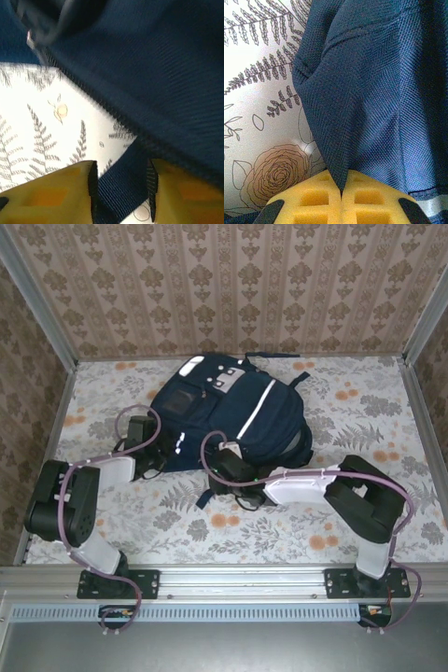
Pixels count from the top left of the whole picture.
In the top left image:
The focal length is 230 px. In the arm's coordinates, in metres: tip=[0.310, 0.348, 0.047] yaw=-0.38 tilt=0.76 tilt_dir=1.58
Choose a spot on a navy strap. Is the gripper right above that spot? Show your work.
Navy strap: at (121, 191)
Spot straight below the gripper: (137, 165)
Gap right in the image ≈ -0.008 m
Gap up in the image ≈ -0.012 m
Image right, in the arm's axes = (cos(yaw), sin(yaw)) = (cos(-0.38), sin(-0.38)) = (0.929, -0.371)
Image up, in the arm's axes = (-sin(yaw), cos(yaw)) = (0.371, 0.929)
Move = gap right × image right + gap up × image up = -0.008 × (0.929, -0.371) + (-0.012) × (0.371, 0.929) = (-0.012, -0.008) m
New position = tip + move = (0.310, 0.348) + (-0.012, -0.008) = (0.298, 0.340) m
Distance to move = √((-0.012)² + (-0.008)²) = 0.014 m
Lined up (within 0.02 m)? 0.014 < 0.02, so yes
